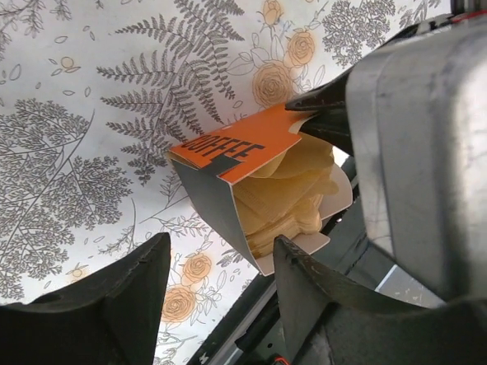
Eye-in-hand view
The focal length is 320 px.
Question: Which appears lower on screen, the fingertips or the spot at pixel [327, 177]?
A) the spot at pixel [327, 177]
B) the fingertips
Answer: B

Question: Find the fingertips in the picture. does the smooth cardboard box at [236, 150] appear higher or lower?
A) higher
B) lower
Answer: A

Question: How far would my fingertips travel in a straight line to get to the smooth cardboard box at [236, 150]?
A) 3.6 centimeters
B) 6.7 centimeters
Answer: B

